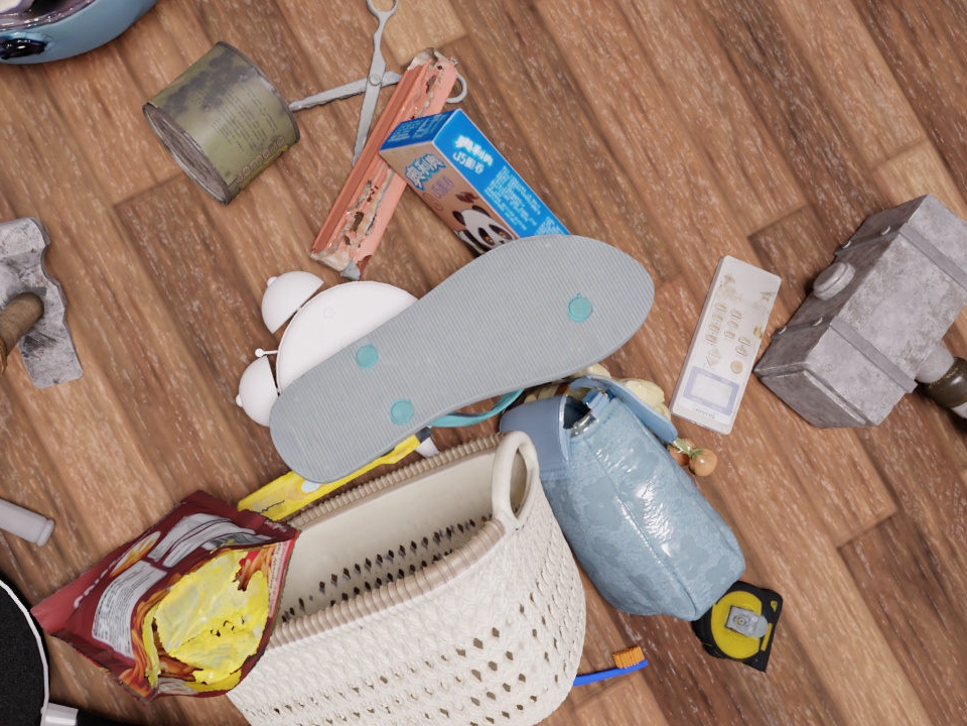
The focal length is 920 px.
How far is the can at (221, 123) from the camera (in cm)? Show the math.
Edge pixels: (182, 73), (264, 170)
Actual size ≈ 9.2 cm
Size in pixels = √((264 - 182)² + (170 - 73)²) = 127 px
Depth = focal length × actual size / size in pixels = 920 × 9.2 / 127 = 66.6 cm
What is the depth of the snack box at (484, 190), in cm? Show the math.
Edge pixels: (380, 148), (567, 234)
Actual size ≈ 14.7 cm
Size in pixels = √((567 - 380)² + (234 - 148)²) = 206 px
Depth = focal length × actual size / size in pixels = 920 × 14.7 / 206 = 65.7 cm
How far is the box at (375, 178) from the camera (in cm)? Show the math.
Edge pixels: (443, 56), (332, 269)
Actual size ≈ 18.0 cm
Size in pixels = √((443 - 332)² + (269 - 56)²) = 240 px
Depth = focal length × actual size / size in pixels = 920 × 18.0 / 240 = 69.0 cm
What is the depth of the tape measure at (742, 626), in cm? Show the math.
Edge pixels: (691, 622), (771, 645)
Actual size ≈ 6.3 cm
Size in pixels = √((771 - 691)² + (645 - 622)²) = 83 px
Depth = focal length × actual size / size in pixels = 920 × 6.3 / 83 = 69.8 cm
